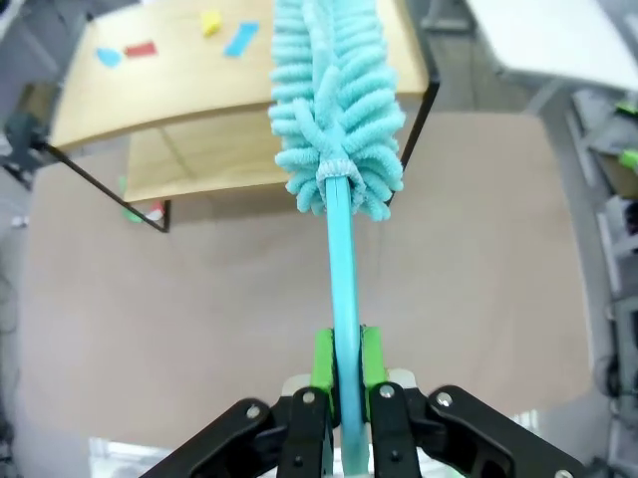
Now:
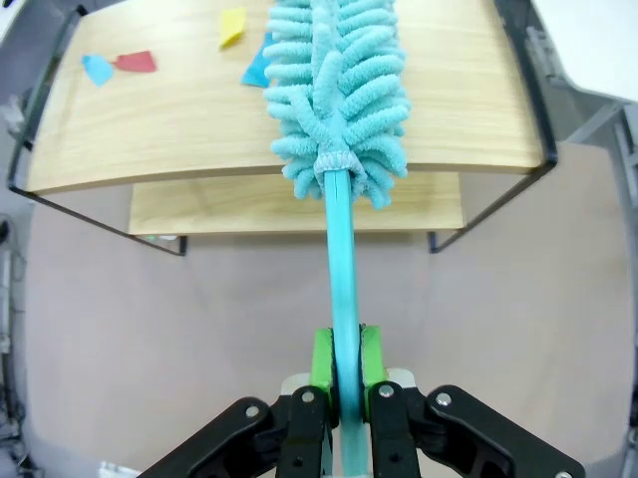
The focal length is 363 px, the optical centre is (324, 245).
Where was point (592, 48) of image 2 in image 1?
[526, 34]
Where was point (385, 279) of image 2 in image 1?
hidden
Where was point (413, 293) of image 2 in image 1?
[371, 248]
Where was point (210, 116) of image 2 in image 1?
[200, 78]
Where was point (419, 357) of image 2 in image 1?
[382, 304]
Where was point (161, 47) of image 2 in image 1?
[160, 38]
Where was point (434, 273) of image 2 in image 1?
[388, 230]
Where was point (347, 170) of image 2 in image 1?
moved
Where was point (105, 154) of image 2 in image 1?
[120, 111]
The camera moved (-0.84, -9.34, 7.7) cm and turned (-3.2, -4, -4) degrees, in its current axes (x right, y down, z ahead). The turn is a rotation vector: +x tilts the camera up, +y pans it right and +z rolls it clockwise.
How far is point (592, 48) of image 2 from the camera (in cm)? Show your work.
In image 1: (526, 34)
Lens distortion: too large to triangulate
Estimated depth ≈ 59.1 cm
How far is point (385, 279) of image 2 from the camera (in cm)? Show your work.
In image 1: hidden, so can't triangulate
Estimated depth ≈ 53.1 cm
